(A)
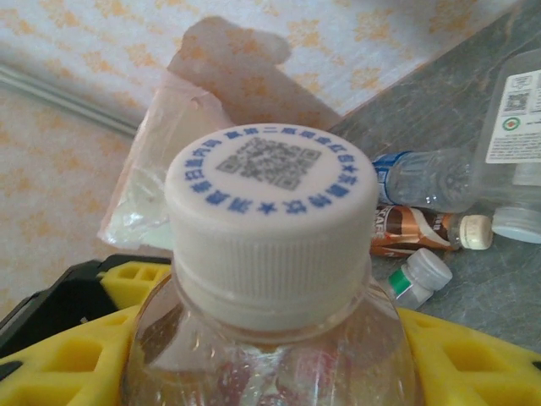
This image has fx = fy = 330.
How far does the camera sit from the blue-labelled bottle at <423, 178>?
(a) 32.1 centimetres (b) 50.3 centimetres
(a)
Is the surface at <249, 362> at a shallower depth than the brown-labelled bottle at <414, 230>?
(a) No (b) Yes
(b)
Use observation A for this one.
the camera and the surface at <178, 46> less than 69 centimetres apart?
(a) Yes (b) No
(a)
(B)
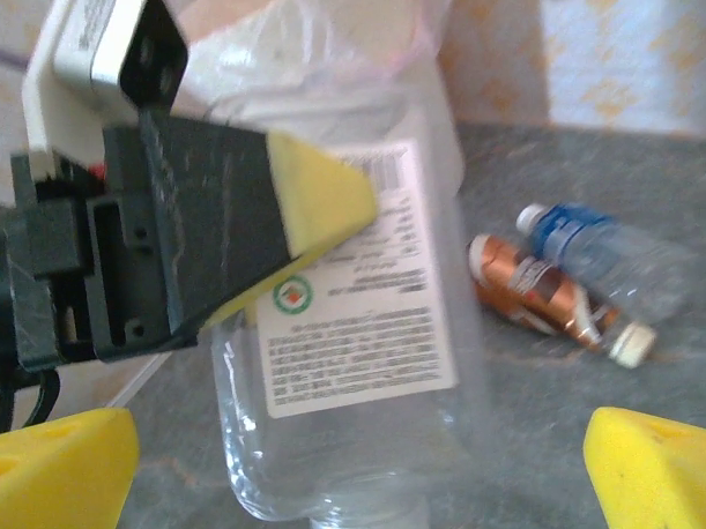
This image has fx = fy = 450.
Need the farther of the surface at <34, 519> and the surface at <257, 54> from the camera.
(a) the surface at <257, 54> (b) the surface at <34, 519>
(a)
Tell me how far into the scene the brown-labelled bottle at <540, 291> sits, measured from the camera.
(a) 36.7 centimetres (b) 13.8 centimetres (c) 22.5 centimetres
(a)
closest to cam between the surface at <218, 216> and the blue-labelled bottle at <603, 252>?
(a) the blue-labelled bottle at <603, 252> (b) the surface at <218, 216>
(b)
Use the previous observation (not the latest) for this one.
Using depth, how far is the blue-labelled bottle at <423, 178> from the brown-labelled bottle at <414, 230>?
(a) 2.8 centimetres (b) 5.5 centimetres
(b)
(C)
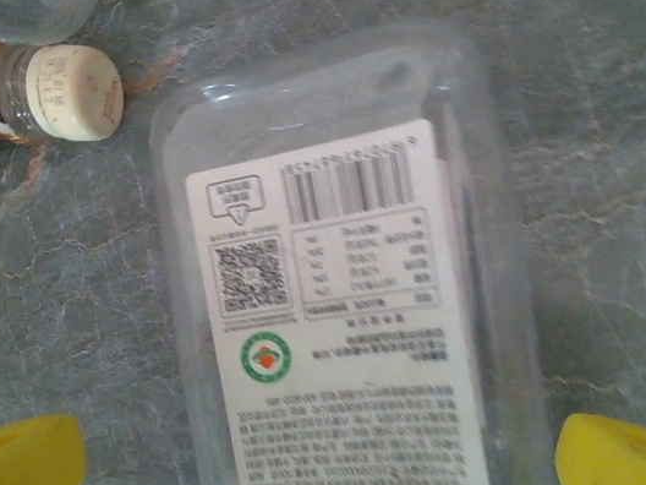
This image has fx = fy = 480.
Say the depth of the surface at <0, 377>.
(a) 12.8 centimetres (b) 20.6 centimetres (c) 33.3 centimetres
(b)
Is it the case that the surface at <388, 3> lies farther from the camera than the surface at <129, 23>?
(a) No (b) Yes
(a)
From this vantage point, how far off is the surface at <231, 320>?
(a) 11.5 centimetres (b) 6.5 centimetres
(a)
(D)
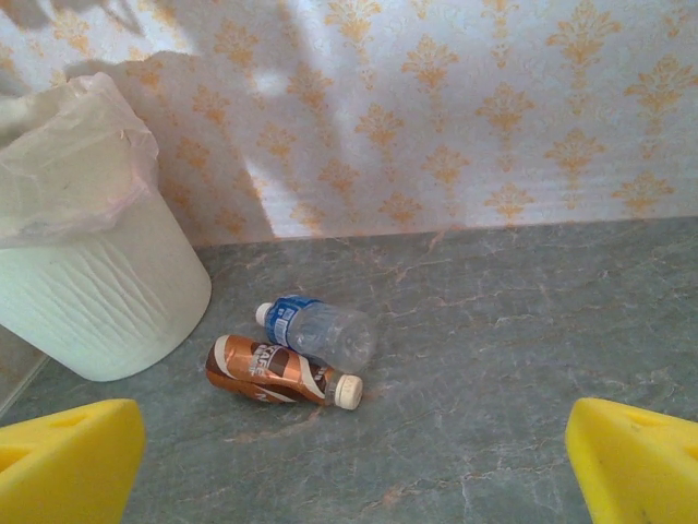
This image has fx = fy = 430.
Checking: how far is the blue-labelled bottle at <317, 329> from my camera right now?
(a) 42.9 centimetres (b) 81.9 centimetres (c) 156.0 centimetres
(a)
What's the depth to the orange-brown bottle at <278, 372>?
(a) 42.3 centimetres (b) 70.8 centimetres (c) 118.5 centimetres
(a)
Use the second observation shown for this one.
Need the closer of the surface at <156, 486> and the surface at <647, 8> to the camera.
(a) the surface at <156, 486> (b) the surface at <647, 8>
(b)
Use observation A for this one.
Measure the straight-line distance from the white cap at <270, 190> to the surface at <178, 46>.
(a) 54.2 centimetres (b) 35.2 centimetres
(a)
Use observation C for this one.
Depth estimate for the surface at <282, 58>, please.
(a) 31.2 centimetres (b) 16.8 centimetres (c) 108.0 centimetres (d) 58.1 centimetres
(b)
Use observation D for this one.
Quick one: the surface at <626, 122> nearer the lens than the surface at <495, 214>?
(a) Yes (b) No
(a)
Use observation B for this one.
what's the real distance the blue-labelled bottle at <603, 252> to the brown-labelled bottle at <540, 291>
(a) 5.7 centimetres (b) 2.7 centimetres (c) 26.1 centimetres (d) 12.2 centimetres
(a)
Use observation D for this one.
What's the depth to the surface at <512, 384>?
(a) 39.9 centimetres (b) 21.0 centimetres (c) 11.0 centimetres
(a)
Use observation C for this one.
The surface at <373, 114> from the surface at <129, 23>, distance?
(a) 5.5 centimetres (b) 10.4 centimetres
(b)
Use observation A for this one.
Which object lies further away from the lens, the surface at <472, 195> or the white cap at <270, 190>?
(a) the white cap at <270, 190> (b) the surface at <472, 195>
(b)
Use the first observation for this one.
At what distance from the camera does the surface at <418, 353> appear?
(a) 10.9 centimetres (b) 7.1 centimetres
(b)
